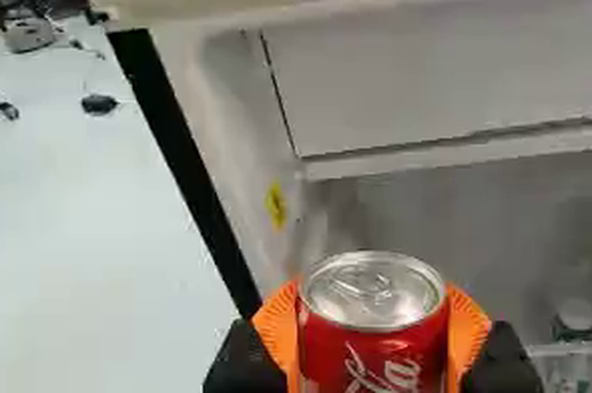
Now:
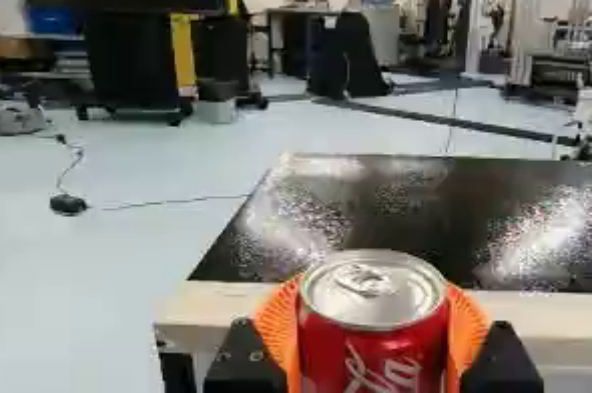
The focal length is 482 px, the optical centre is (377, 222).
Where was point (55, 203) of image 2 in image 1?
[86, 105]
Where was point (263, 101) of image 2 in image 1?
out of view
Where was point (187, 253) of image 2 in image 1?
hidden
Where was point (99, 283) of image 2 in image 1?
[144, 170]
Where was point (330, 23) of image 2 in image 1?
out of view
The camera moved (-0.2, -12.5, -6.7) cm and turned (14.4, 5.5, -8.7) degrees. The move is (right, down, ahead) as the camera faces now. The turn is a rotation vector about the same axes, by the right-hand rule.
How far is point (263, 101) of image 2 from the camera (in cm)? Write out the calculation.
Match in image 1: out of view, so can't triangulate
Depth ≈ 514.1 cm
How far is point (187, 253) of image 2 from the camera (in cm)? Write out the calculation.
Match in image 1: hidden, so can't triangulate
Depth ≈ 204.8 cm
